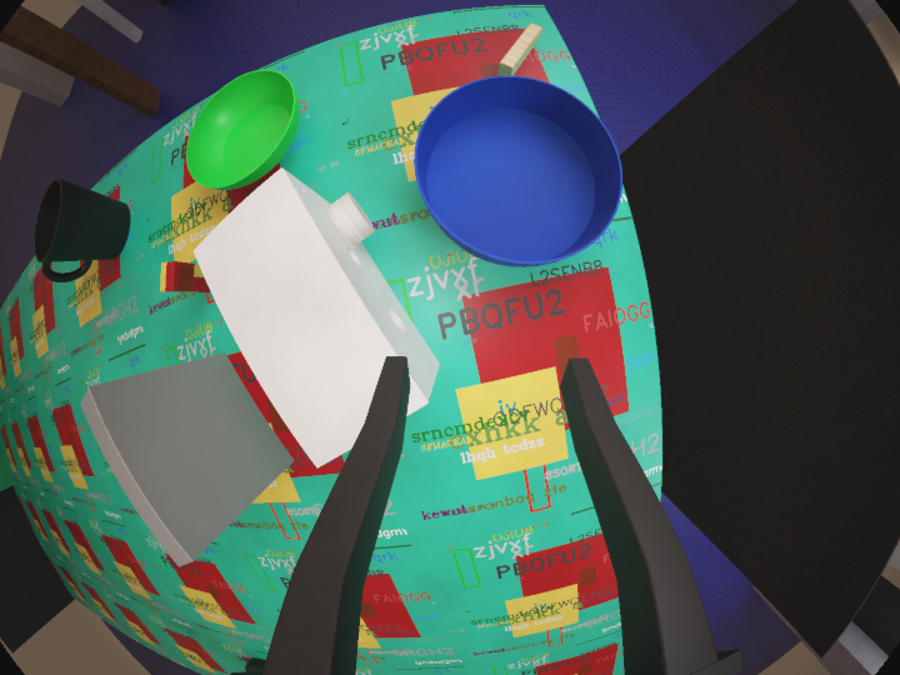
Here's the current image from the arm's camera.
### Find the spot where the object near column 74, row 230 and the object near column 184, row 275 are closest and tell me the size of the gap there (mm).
128 mm

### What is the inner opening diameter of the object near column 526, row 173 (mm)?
122 mm

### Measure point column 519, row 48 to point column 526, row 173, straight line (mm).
106 mm

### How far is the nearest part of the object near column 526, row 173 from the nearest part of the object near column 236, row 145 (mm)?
92 mm

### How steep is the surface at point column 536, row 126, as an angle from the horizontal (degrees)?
0°

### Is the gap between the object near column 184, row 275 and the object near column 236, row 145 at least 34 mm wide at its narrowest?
Yes

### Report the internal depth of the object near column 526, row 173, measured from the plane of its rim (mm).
36 mm

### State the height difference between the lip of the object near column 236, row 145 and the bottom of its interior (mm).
30 mm

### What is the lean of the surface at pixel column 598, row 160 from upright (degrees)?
5°

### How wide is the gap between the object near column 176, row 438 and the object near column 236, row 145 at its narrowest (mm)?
121 mm

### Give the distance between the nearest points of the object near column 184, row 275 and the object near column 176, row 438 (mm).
49 mm

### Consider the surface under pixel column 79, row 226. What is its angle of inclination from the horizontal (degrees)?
85°

